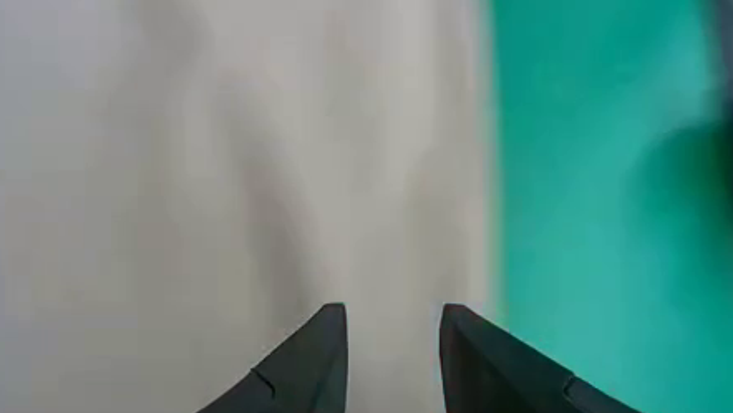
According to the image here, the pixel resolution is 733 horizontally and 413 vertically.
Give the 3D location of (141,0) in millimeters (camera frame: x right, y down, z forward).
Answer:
(-72, -66, 170)

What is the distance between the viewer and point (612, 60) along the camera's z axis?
27.0 centimetres

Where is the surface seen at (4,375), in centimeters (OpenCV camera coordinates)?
(-8.8, 4.1, 12.2)

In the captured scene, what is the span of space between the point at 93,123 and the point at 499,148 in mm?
147

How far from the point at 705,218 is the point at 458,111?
0.135 meters

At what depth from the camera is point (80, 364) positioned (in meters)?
0.129

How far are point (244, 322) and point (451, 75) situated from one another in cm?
12.6

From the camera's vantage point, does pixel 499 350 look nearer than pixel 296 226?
Yes

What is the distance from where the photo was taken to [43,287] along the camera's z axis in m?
0.132

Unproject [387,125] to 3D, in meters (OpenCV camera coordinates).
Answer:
(0.007, -0.029, 0.194)

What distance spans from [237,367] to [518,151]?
140 mm

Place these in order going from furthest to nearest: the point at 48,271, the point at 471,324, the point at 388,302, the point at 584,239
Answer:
the point at 584,239
the point at 388,302
the point at 48,271
the point at 471,324

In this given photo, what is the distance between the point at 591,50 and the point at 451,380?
22.1cm

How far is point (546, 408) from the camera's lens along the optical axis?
6.4 centimetres

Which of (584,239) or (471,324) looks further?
(584,239)

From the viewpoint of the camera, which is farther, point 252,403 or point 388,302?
point 388,302

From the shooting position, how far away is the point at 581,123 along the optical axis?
0.245m

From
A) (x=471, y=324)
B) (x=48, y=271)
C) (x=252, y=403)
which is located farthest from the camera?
(x=48, y=271)

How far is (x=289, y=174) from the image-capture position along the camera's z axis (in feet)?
0.565

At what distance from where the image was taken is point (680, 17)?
1.016ft

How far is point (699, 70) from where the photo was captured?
0.298 metres

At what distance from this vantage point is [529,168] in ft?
0.727

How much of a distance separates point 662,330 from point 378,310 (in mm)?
128
